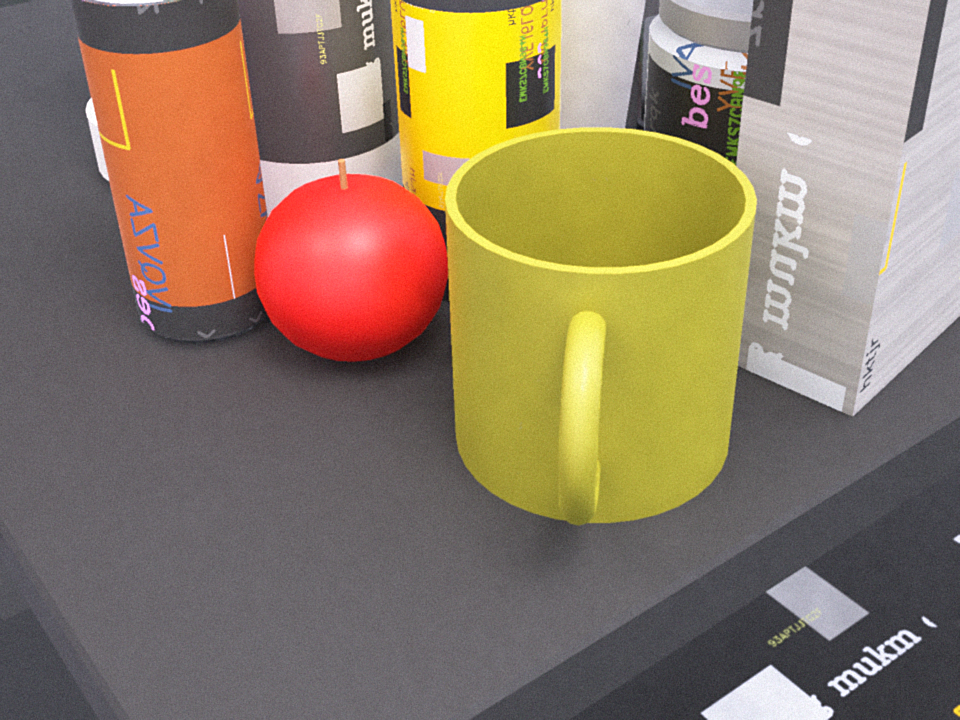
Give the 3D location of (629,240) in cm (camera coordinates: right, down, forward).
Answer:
(5.0, -4.0, 41.9)

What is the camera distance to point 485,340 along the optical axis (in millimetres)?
360

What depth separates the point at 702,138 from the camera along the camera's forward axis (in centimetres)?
49.3

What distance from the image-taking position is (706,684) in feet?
3.887

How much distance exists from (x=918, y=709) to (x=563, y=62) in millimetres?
856

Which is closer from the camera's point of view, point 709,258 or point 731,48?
point 709,258

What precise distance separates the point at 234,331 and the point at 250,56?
0.342 ft

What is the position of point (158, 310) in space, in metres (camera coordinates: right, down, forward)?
(-0.117, -0.018, 0.454)

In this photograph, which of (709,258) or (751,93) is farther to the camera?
(751,93)

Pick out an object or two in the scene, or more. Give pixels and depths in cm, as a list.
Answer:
- mug [625, 310]: 33.5 cm

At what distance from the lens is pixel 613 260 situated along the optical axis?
42.6cm

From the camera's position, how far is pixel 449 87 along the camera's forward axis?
1.411 ft

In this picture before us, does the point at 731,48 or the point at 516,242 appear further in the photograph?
the point at 731,48

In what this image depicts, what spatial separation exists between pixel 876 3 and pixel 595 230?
11.6cm

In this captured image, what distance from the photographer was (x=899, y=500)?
42.2cm

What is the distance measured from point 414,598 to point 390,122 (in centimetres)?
22.2

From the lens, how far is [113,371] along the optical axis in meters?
0.451

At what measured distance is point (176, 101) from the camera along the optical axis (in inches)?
15.96
